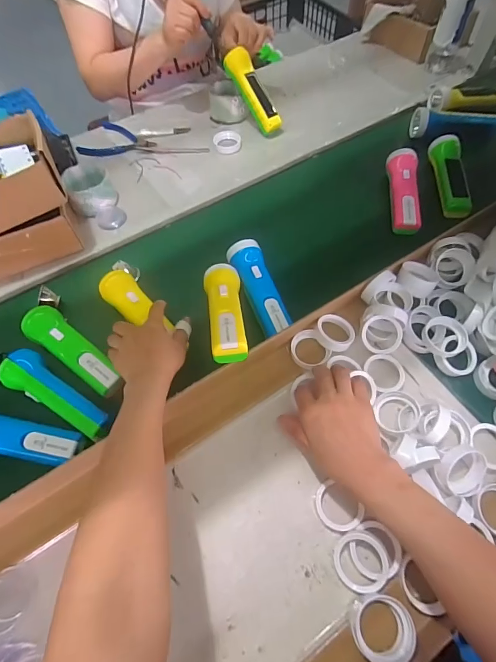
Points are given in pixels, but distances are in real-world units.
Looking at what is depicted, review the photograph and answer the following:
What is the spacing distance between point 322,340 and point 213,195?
352 millimetres

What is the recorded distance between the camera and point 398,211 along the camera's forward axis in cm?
59.1

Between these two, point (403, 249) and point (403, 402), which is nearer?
point (403, 402)

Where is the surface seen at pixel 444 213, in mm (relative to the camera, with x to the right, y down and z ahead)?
(337, -201, 615)

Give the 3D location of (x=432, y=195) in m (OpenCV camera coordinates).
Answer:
(0.342, -0.250, 0.663)

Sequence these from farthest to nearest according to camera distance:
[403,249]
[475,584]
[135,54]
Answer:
[135,54]
[403,249]
[475,584]

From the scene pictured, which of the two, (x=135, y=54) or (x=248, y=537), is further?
(x=135, y=54)

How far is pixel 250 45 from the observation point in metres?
0.693

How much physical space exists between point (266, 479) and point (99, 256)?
1.427 feet

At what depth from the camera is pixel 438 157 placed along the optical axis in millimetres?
641

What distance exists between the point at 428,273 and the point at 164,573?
19.18 inches

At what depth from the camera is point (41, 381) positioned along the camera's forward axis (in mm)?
443

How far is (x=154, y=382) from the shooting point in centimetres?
39.0

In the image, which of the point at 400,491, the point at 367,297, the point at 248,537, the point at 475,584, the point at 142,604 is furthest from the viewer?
the point at 367,297

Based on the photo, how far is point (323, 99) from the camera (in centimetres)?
77.3

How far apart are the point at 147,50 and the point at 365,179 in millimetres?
503

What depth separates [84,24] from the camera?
72.1 cm

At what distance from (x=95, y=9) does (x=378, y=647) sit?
42.96 inches

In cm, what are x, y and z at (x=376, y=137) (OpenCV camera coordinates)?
(25.4, -38.4, 71.2)

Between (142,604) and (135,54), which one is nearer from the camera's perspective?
(142,604)

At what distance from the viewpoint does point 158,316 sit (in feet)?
1.593

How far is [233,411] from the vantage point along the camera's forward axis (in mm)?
476

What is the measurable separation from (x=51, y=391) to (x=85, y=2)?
76.0cm
